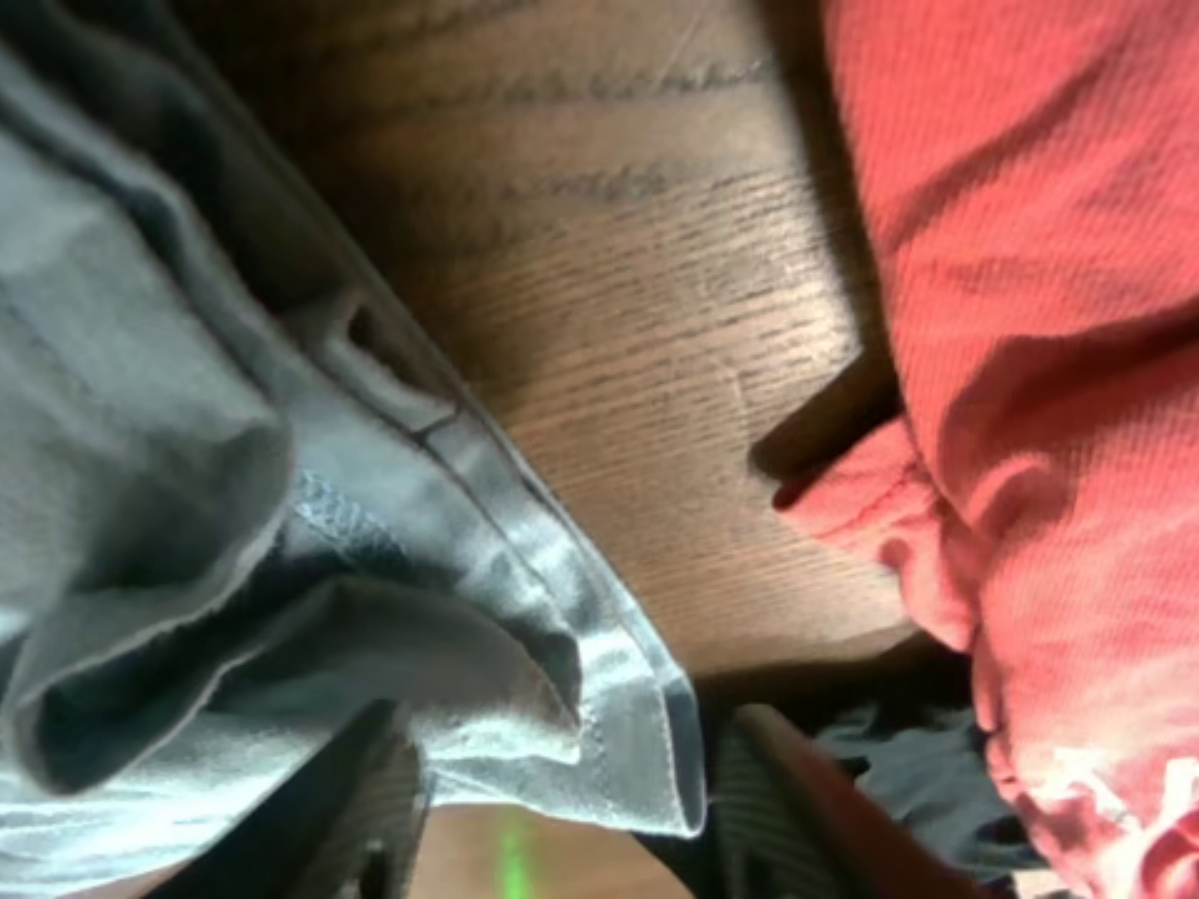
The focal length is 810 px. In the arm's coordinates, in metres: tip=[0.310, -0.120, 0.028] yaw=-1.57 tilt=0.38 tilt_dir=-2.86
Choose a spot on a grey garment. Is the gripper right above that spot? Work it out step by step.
Grey garment: at (158, 535)
Where the gripper would land: (542, 539)
Error right in the image ≈ -0.042 m
Error up in the image ≈ 0.024 m
Image right, in the arm's axes = (cos(yaw), sin(yaw)) = (cos(-1.57), sin(-1.57)) = (0.001, -1.000)
Image up, in the arm's axes = (-sin(yaw), cos(yaw)) = (1.000, 0.001)
Move = error right × image right + error up × image up = -0.042 × (0.001, -1.000) + 0.024 × (1.000, 0.001) = (0.024, 0.042) m
Goal = tip + move = (0.310, -0.120) + (0.024, 0.042) = (0.334, -0.078) m
Distance to move = √(0.024² + 0.042²) = 0.048 m
Lined up (within 0.02 m)? 0.048 ≥ 0.02, so no
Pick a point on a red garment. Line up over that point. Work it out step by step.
Red garment: at (1107, 498)
Where the gripper would land: (542, 539)
Error right in the image ≈ 0.059 m
Error up in the image ≈ 0.027 m
Image right, in the arm's axes = (cos(yaw), sin(yaw)) = (cos(-1.57), sin(-1.57)) = (0.001, -1.000)
Image up, in the arm's axes = (-sin(yaw), cos(yaw)) = (1.000, 0.001)
Move = error right × image right + error up × image up = 0.059 × (0.001, -1.000) + 0.027 × (1.000, 0.001) = (0.027, -0.059) m
Goal = tip + move = (0.310, -0.120) + (0.027, -0.059) = (0.337, -0.179) m
Distance to move = √(0.027² + (-0.059)²) = 0.065 m
Lined up before the move (within 0.02 m)? 0.065 ≥ 0.02, so no
